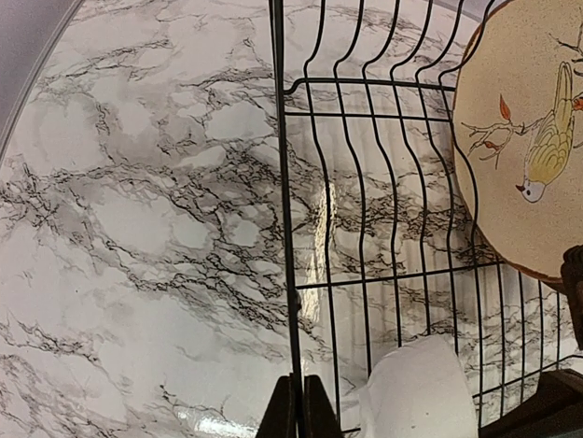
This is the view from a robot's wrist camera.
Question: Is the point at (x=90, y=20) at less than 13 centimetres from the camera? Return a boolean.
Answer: false

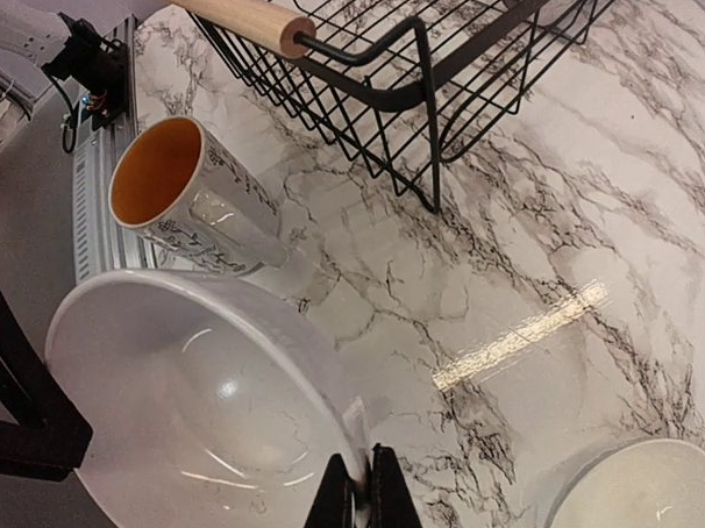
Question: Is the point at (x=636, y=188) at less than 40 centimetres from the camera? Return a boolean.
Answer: true

